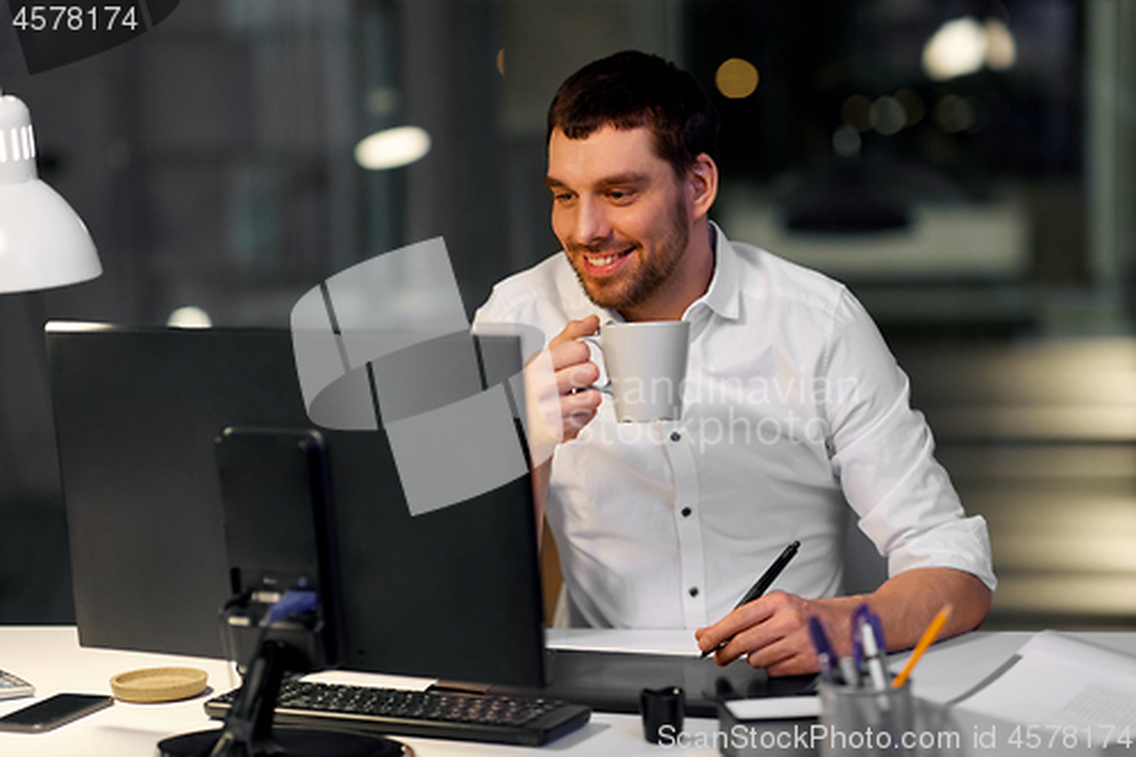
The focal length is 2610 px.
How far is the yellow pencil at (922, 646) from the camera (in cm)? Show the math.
Opposite edges: (951, 606), (894, 688)
True size across the line of sight ≈ 7.8 cm
Size in pixels = sqrt((951 - 894)^2 + (688 - 606)^2) = 100 px
Distance from the camera = focal length * true size / size in pixels = 2610 * 7.8 / 100 = 203.6 cm
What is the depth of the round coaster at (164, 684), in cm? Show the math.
Opposite edges: (111, 689), (207, 680)
True size across the line of sight ≈ 8.6 cm
Size in pixels = sqrt((207 - 111)^2 + (689 - 680)^2) = 96 px
Distance from the camera = focal length * true size / size in pixels = 2610 * 8.6 / 96 = 233.8 cm
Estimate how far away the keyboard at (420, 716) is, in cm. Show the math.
Opposite edges: (208, 699), (580, 728)
True size across the line of sight ≈ 31.7 cm
Size in pixels = sqrt((580 - 208)^2 + (728 - 699)^2) = 373 px
Distance from the camera = focal length * true size / size in pixels = 2610 * 31.7 / 373 = 221.8 cm
